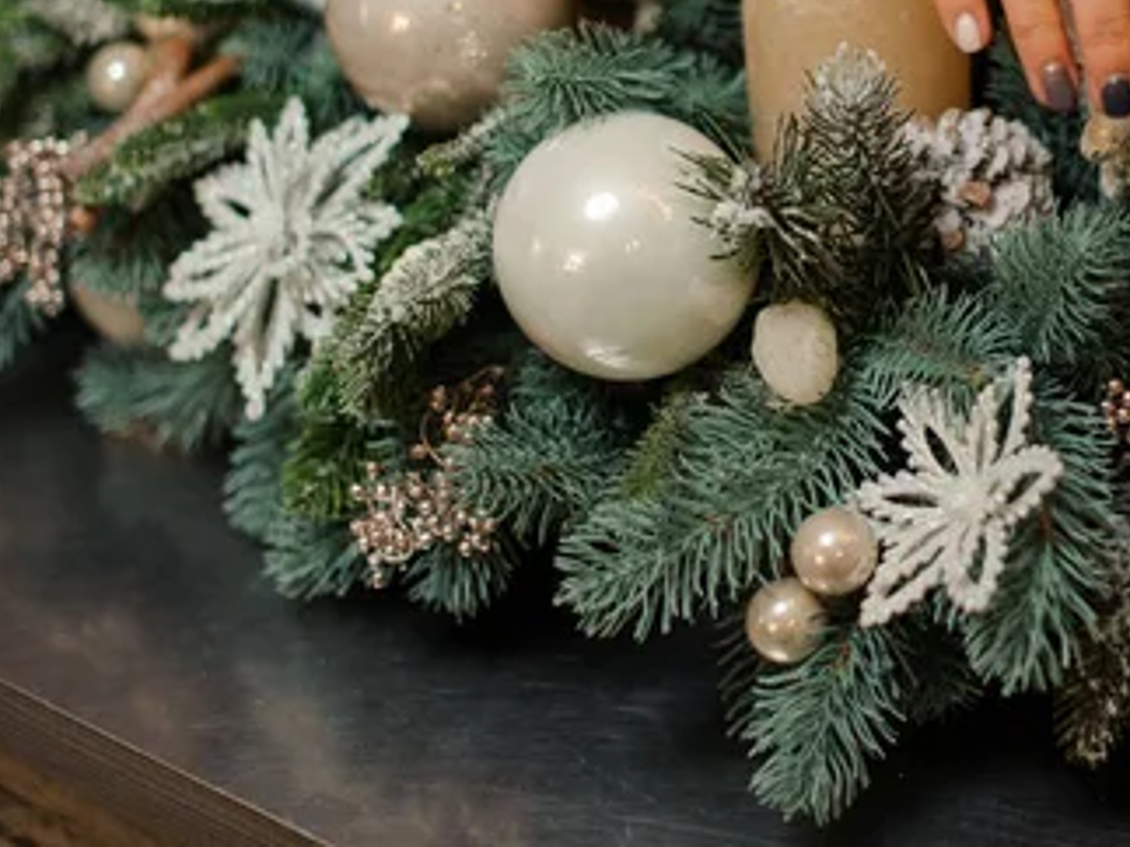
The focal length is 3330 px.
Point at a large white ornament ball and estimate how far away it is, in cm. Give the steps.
Location: (617, 250)
Endpoints: (568, 131), (662, 376)
Size in pixels = sqrt((662 - 568)^2 + (376 - 131)^2) = 262 px
Real size: about 7.4 cm
Depth = focal length * real size / size in pixels = 3330 * 7.4 / 262 = 94.1 cm
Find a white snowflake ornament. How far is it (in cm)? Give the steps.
Location: (281, 243)
Endpoints: (208, 355), (351, 120)
Size in pixels = sqrt((351 - 208)^2 + (355 - 120)^2) = 275 px
Real size: about 8.4 cm
Depth = focal length * real size / size in pixels = 3330 * 8.4 / 275 = 101.7 cm
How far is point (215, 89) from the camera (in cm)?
108.9
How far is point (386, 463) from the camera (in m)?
0.988
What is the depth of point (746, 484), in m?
0.936
